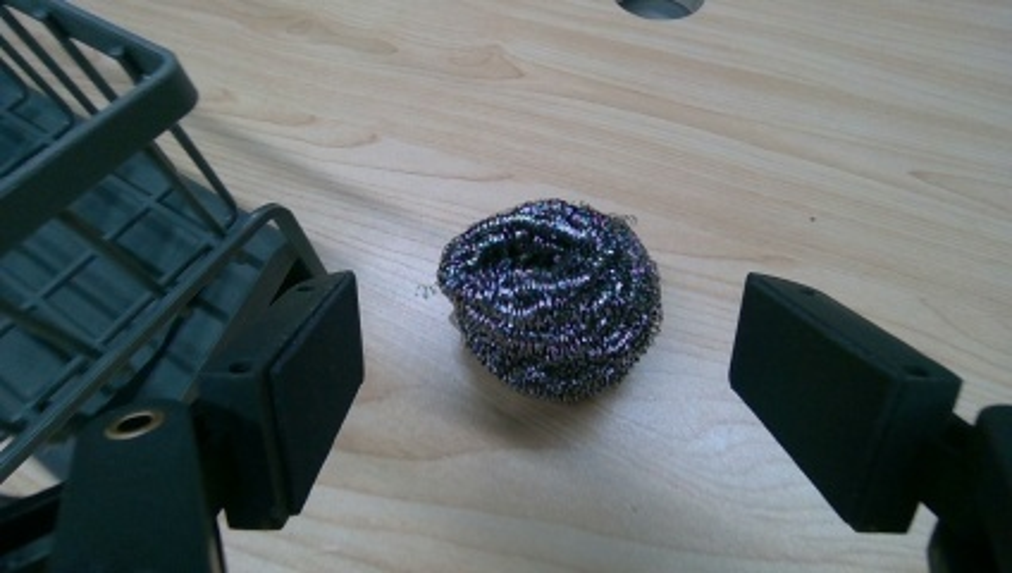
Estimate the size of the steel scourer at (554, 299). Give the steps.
Physical size ≈ 5.8 cm
Opposite edges: (463, 340), (651, 257)
Apparent size = √((651 - 463)² + (340 - 257)²) = 206 px
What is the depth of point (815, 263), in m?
0.192
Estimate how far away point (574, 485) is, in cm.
15.7
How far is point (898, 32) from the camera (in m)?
0.254
